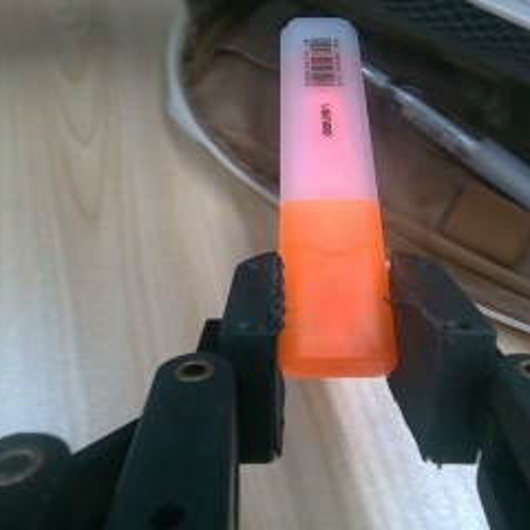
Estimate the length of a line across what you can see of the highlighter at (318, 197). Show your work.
Physical size ≈ 1.9 cm
Edges: (282, 198), (377, 196)
Size in the image = √((377 - 282)² + (198 - 196)²) = 95 px
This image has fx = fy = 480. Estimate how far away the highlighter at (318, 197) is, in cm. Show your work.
Distance from the camera = focal length · physical size / size in the image = 480 · 1.9 / 95 = 9.6 cm
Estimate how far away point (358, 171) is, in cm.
10.1
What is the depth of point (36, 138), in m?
0.201
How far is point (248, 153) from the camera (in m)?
0.189
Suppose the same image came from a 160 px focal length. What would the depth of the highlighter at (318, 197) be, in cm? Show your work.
Distance from the camera = focal length · physical size / size in the image = 160 · 1.9 / 95 = 3.2 cm
